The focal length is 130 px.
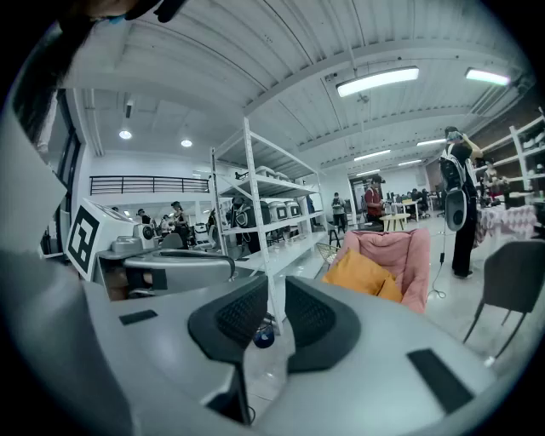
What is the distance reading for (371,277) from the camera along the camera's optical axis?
0.60 meters

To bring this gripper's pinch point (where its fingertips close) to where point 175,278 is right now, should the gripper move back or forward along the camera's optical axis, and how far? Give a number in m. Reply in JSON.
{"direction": "back", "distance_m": 0.024}

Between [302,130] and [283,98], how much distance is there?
3.610 feet

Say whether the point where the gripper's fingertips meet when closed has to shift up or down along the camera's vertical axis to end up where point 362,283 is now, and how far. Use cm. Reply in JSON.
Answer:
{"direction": "down", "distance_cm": 33.7}

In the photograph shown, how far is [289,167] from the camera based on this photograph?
2.06 metres

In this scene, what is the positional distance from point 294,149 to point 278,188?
7.425 ft

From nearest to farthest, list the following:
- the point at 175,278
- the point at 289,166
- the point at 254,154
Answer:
1. the point at 175,278
2. the point at 254,154
3. the point at 289,166

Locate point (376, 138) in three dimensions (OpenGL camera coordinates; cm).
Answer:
(298.9, 228.2, -291.4)

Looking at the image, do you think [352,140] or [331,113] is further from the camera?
[352,140]

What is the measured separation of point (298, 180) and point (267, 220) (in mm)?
1981

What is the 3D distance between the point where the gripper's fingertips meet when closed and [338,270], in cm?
73.7

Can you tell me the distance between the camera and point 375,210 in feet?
7.23

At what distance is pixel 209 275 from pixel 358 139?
14.397ft

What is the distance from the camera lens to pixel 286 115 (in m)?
2.06

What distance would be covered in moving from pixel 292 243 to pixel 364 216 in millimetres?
1777

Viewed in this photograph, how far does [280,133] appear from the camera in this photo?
8.601 ft

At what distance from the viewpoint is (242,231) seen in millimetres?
1115

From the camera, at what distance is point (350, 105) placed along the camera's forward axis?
1761mm

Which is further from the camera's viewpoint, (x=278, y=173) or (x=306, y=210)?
(x=306, y=210)

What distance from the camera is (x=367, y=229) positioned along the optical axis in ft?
5.97

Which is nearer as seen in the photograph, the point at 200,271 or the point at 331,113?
the point at 200,271

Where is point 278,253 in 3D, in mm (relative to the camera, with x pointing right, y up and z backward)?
(11, -481, -1530)

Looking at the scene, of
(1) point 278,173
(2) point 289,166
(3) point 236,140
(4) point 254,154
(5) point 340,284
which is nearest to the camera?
(5) point 340,284

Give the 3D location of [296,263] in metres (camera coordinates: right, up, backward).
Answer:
(0.360, -0.906, -2.241)

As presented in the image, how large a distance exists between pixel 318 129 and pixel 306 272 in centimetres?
303.0

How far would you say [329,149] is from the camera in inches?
143.57

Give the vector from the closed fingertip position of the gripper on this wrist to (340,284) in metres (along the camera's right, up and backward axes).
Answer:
(0.346, -0.327, -0.489)
